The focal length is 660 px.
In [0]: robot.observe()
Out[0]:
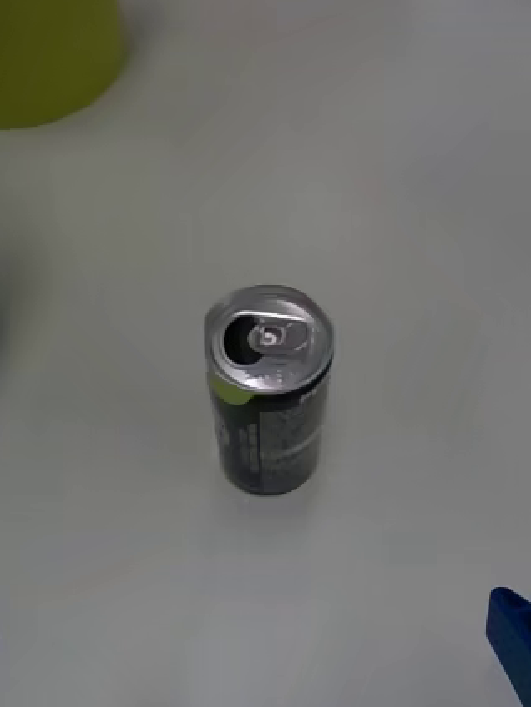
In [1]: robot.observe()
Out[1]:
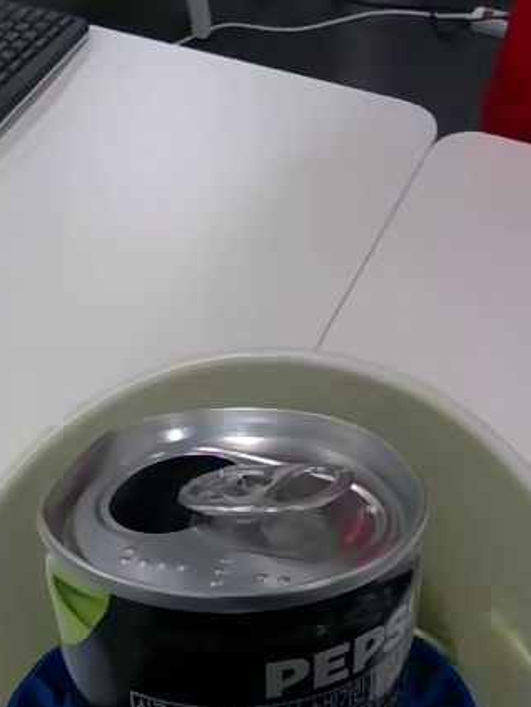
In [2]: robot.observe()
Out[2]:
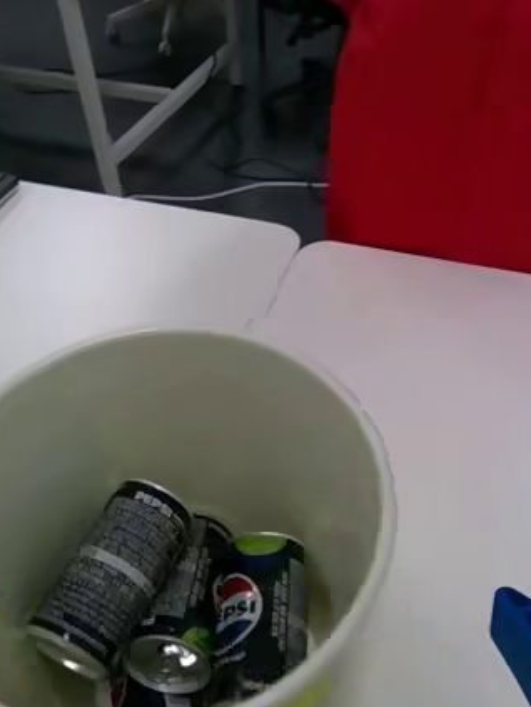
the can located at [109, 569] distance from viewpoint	13.5 inches
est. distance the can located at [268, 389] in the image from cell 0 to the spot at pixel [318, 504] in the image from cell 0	4.1 inches
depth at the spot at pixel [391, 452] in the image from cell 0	13.6 inches
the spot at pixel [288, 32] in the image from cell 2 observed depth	116.4 inches
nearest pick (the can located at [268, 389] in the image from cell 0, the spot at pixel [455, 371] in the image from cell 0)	The can located at [268, 389] in the image from cell 0
